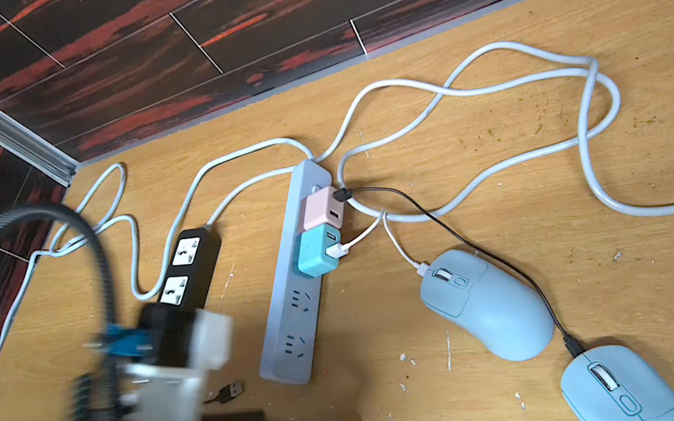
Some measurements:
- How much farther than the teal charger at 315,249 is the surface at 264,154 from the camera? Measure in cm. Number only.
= 19.4
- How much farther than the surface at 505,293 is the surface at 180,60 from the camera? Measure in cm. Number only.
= 30.9
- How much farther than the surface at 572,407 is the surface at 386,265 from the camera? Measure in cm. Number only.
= 13.4
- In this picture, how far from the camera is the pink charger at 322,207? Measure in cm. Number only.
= 39.4
